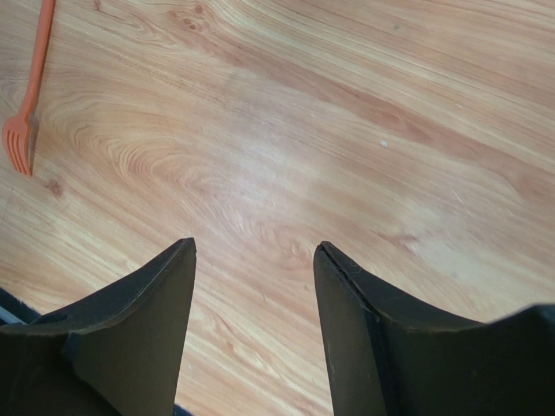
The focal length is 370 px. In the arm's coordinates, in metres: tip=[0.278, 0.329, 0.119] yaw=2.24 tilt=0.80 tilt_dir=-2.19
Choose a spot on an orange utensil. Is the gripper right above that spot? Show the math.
Orange utensil: at (16, 129)
Spot straight below the gripper: (297, 214)
Gap right in the picture ~ -0.213 m
Gap up in the picture ~ 0.063 m
Picture right, in the arm's axes = (cos(yaw), sin(yaw)) = (cos(2.24), sin(2.24)) = (-0.620, 0.784)
Picture up, in the arm's axes = (-sin(yaw), cos(yaw)) = (-0.784, -0.620)
Move = gap right * picture right + gap up * picture up = -0.213 * (-0.620, 0.784) + 0.063 * (-0.784, -0.620) = (0.083, -0.206) m
Goal = tip + move = (0.278, 0.329) + (0.083, -0.206) = (0.361, 0.123) m
Length of the move = sqrt(0.083**2 + (-0.206)**2) = 0.222 m
Lined up (within 0.02 m)? 0.222 >= 0.02, so no
